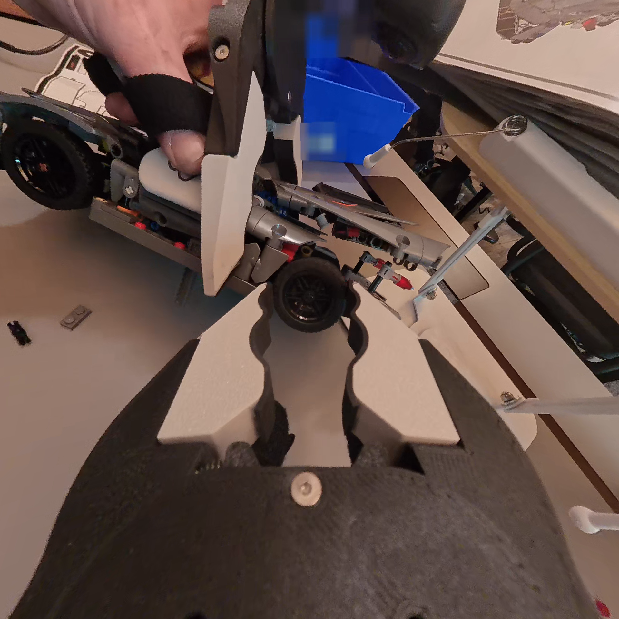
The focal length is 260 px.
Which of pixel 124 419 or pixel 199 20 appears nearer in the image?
pixel 124 419

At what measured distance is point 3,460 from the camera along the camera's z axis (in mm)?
134

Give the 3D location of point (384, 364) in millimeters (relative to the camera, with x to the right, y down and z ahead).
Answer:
(24, 18, 82)

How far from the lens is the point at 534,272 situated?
0.968 metres

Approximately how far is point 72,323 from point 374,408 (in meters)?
0.205

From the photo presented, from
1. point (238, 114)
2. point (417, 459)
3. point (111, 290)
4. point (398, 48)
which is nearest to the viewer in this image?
point (417, 459)

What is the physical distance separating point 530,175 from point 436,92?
0.323 feet

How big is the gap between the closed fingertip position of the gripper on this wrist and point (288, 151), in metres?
0.112

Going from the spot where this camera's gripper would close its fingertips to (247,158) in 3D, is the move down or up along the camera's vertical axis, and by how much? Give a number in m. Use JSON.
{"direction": "up", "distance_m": 0.056}

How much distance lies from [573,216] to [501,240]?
107.03 inches

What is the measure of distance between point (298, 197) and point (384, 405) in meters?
0.129

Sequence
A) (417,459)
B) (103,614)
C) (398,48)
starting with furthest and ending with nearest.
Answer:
(398,48), (417,459), (103,614)

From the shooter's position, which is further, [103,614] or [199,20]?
[199,20]

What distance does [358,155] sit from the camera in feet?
1.411

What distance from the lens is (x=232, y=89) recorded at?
10.4 cm

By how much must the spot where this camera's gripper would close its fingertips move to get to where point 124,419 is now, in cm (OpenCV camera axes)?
(-4.7, 4.3, -8.7)

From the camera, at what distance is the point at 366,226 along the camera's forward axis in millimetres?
144

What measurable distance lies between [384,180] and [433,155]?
1891 millimetres

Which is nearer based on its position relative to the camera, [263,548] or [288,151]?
[263,548]

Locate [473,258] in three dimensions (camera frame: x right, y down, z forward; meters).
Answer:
(0.270, -0.085, 0.428)

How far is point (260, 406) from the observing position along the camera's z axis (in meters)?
0.070

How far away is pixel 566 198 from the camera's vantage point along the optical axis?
13.0cm

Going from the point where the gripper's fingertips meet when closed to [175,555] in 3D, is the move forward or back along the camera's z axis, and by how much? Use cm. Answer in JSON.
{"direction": "back", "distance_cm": 11.1}

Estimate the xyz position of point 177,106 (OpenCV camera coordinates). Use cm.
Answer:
(-5.7, -8.7, 11.2)

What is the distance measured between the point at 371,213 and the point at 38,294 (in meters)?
0.230

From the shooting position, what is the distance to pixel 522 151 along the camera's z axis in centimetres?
13.9

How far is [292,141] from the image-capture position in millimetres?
187
